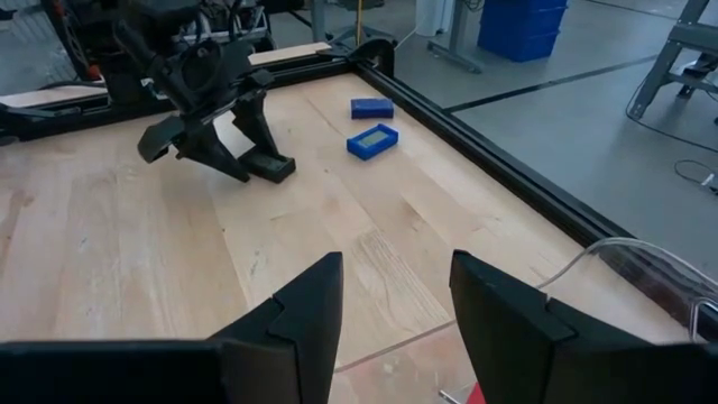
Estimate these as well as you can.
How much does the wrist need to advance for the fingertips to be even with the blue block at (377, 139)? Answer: Close to 365 millimetres.
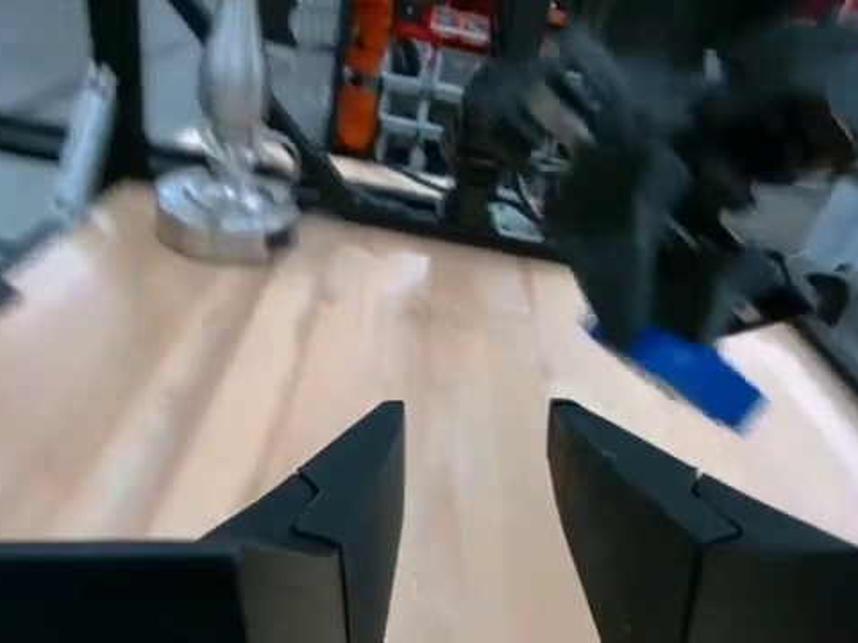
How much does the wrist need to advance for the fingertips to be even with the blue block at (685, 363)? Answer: Close to 105 millimetres.
